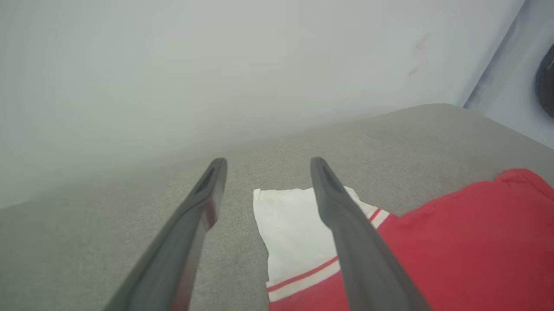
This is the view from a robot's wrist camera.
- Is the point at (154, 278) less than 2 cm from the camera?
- No.
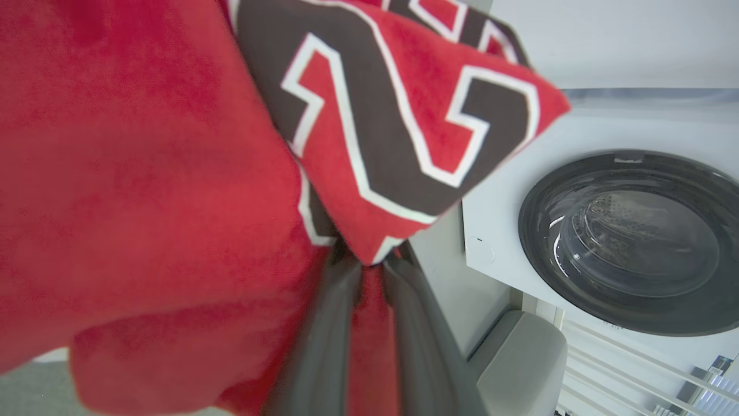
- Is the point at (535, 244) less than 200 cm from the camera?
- Yes.
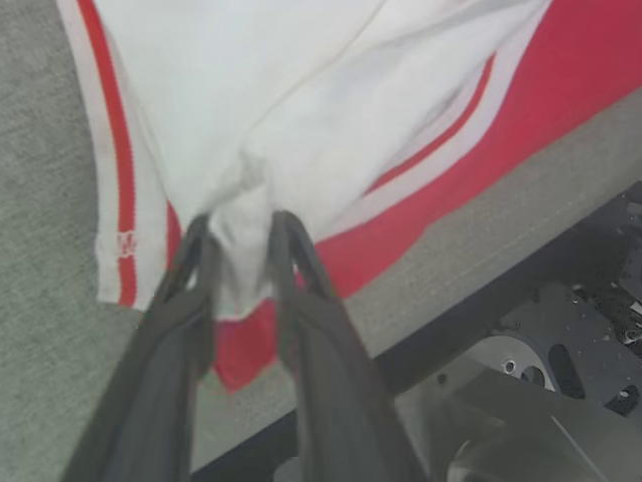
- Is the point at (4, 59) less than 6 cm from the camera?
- No.
